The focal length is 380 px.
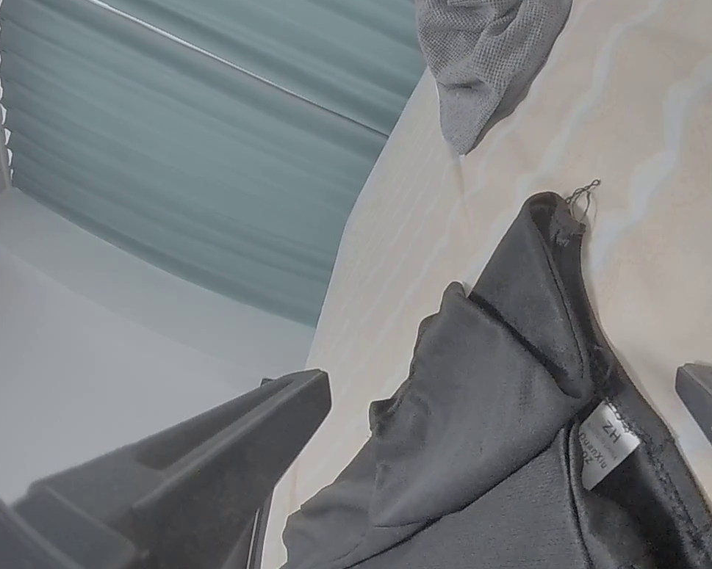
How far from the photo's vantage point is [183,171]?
6.792 feet

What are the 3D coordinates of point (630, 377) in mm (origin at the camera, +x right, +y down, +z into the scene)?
(82, 34, 100)

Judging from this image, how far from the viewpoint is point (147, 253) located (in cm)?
261.1

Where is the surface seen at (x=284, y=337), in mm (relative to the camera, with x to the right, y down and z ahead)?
(-495, 367, 2790)

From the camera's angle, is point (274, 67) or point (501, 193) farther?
point (274, 67)

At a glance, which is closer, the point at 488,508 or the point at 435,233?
the point at 488,508

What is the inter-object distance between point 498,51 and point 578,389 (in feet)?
0.767

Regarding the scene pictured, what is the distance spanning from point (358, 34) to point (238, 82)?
617 mm

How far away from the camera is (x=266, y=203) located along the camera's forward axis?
2.128 m

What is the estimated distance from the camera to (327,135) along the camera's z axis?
68.74 inches

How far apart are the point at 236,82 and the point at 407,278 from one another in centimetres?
164.3

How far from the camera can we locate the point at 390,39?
1.349m

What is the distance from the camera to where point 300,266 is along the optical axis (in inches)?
96.46

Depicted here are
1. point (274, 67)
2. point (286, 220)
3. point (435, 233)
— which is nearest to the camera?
point (435, 233)

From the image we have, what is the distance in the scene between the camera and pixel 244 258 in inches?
97.43

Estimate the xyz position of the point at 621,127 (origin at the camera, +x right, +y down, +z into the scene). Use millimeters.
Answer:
(111, -64, 125)

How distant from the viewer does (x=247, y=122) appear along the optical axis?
1.779 m

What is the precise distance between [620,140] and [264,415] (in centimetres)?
15.9

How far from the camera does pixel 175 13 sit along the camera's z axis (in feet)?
4.717

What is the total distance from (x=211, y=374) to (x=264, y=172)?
1423 millimetres

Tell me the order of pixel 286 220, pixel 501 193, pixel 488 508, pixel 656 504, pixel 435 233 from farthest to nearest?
pixel 286 220, pixel 435 233, pixel 501 193, pixel 488 508, pixel 656 504

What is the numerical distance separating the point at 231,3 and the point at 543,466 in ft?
6.025
